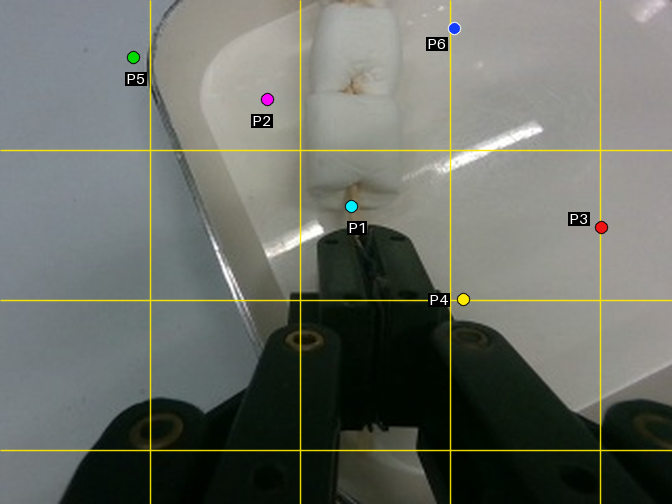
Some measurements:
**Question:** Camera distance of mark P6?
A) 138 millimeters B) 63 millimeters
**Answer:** A

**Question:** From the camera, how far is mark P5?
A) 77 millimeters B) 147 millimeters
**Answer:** B

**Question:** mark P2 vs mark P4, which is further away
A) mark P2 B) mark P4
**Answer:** A

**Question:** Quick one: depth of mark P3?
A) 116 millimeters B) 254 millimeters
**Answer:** A

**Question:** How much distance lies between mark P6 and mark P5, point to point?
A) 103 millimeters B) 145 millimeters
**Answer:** A

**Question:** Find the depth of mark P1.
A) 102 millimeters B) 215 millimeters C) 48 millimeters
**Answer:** A

